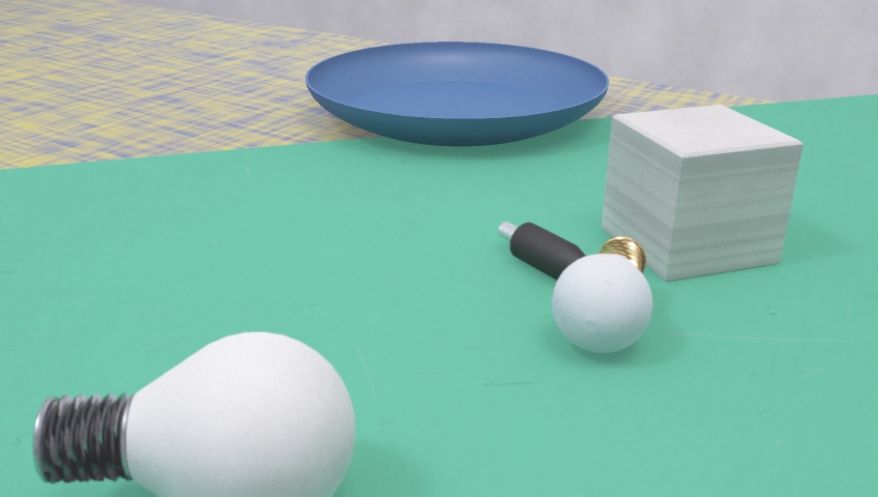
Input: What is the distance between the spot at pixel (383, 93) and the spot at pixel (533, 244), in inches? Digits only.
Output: 8.0
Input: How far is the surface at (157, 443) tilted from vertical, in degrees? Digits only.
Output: 25
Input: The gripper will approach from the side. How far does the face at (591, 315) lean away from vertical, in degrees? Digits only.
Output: 14
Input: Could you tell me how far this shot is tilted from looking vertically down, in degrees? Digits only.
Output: 64
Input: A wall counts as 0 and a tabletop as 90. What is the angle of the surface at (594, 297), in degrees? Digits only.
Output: 34
